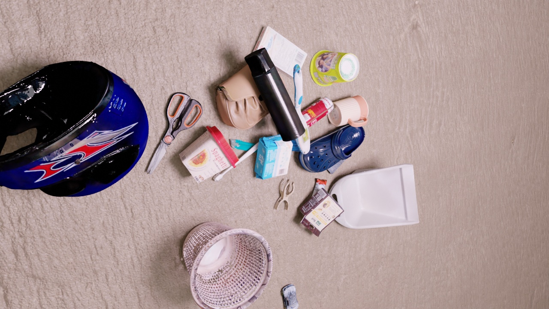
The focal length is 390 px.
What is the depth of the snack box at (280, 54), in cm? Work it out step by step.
Edges: (259, 36), (301, 67)
Real span parallel to the image plane: about 15.1 cm
Apparent span = sqrt((301 - 259)^2 + (67 - 36)^2) = 52 px
Distance from the camera = focal length * real span / apparent span = 390 * 15.1 / 52 = 113.2 cm
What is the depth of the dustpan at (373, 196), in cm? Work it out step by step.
Edges: (329, 192), (416, 192)
Real span parallel to the image plane: about 28.9 cm
Apparent span = 416 - 329 = 87 px
Distance from the camera = focal length * real span / apparent span = 390 * 28.9 / 87 = 129.6 cm
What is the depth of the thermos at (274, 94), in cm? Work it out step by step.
Edges: (253, 51), (295, 139)
Real span parallel to the image plane: about 25.0 cm
Apparent span = sqrt((295 - 253)^2 + (139 - 51)^2) = 98 px
Distance from the camera = focal length * real span / apparent span = 390 * 25.0 / 98 = 99.5 cm
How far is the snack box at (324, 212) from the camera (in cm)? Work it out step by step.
Edges: (304, 226), (333, 198)
Real span parallel to the image plane: about 13.0 cm
Apparent span = sqrt((333 - 304)^2 + (226 - 198)^2) = 40 px
Distance from the camera = focal length * real span / apparent span = 390 * 13.0 / 40 = 126.8 cm
